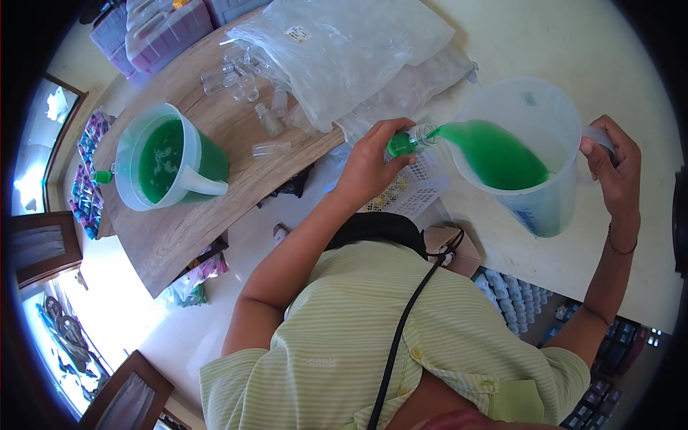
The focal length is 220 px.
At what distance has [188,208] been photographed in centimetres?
44.7

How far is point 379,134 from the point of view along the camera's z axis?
0.267 meters

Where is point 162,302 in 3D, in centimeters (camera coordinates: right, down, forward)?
(-98.5, 42.5, 77.3)

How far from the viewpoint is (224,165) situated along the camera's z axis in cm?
44.6

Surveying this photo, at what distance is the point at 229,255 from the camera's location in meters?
1.142

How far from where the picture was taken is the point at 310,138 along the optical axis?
0.511 meters

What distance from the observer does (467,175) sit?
0.655 feet

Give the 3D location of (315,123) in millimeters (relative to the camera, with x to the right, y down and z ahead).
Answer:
(-77, -208, 433)

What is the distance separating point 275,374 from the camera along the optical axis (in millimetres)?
142

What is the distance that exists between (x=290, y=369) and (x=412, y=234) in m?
0.354

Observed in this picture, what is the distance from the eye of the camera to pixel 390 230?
434mm

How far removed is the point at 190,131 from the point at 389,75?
1.318 feet

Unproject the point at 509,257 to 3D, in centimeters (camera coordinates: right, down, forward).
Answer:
(85.7, 19.8, 97.2)

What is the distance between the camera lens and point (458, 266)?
1.289 meters
